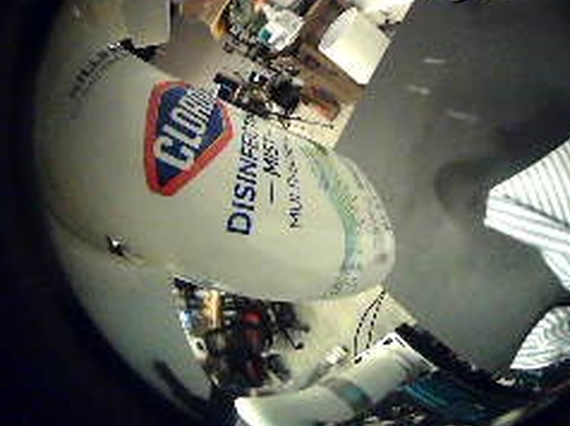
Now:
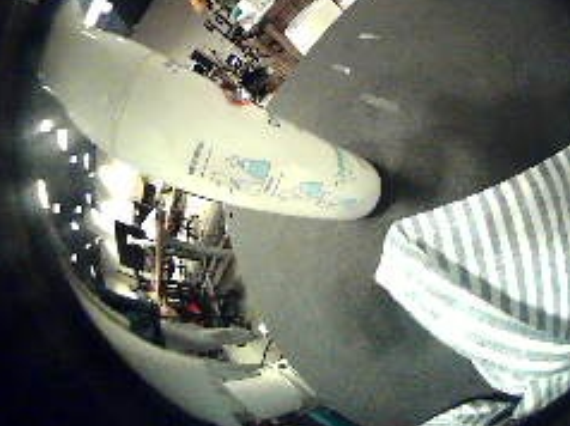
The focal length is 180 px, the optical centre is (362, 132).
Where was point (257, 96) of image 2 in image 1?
[289, 109]
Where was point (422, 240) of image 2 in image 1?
[507, 194]
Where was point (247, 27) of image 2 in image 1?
[279, 48]
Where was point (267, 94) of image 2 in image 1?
[299, 105]
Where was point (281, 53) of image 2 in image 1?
[317, 68]
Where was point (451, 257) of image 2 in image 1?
[524, 201]
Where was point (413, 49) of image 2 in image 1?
[474, 72]
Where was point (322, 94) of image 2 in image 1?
[407, 111]
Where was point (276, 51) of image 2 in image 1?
[312, 66]
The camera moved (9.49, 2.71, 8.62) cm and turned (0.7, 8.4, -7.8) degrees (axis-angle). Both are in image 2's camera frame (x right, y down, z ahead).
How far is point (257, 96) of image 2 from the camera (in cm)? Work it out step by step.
Match in image 1: (289, 109)
Lens distortion: too large to triangulate
Depth ≈ 247.2 cm
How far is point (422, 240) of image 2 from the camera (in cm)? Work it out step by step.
Match in image 1: (507, 194)
Lens distortion: too large to triangulate
Depth ≈ 10.5 cm
